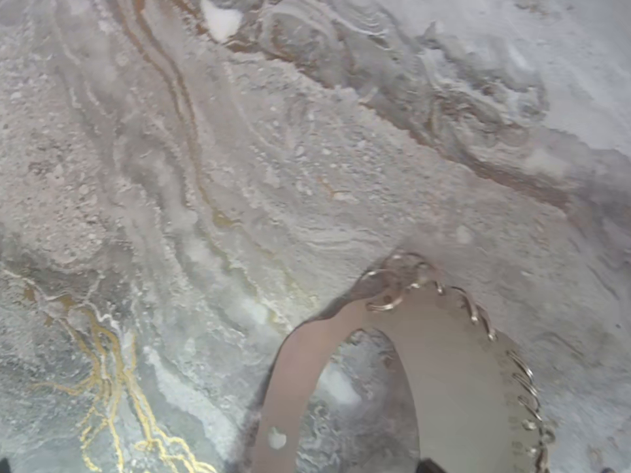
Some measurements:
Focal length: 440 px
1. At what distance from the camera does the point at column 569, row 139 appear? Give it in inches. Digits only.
13.2
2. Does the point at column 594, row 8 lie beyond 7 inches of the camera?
Yes.
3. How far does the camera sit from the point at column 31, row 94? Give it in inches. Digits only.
6.4
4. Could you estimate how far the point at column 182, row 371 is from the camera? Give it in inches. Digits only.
7.6
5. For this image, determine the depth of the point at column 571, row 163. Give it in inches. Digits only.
13.2
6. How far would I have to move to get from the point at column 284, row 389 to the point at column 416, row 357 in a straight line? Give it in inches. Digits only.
3.0
